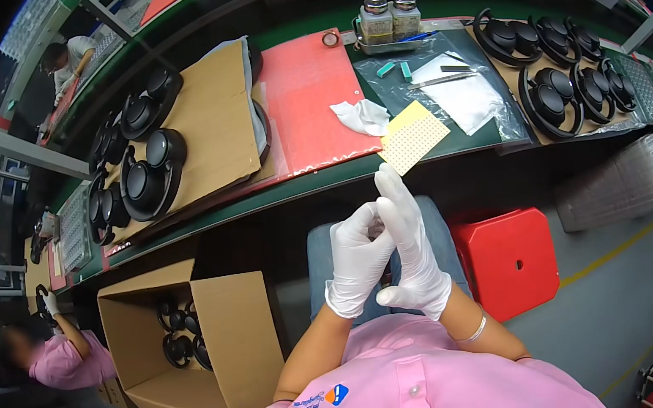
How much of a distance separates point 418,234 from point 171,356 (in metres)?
1.193

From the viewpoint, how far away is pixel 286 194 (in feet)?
1.446

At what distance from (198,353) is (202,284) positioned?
0.571m

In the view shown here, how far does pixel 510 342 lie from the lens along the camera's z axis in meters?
0.273

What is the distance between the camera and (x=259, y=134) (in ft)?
1.325

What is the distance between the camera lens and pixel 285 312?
3.906ft

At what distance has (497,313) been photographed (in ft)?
1.836

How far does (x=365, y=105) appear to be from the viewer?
41.2cm

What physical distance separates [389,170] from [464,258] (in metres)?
0.555

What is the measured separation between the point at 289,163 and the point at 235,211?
5.18 inches

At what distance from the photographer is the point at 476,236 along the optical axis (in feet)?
2.026

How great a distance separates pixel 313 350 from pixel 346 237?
0.544 ft

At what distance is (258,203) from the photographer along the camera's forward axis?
0.449 m

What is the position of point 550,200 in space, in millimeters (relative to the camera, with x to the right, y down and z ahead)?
(1114, -54, 955)

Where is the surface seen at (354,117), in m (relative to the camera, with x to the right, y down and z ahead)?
(0.045, -0.146, 0.420)

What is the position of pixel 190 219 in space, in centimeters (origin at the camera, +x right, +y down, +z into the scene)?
(-26.5, 2.4, 46.0)

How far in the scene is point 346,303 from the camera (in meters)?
0.301

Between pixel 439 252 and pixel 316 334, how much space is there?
0.324 metres
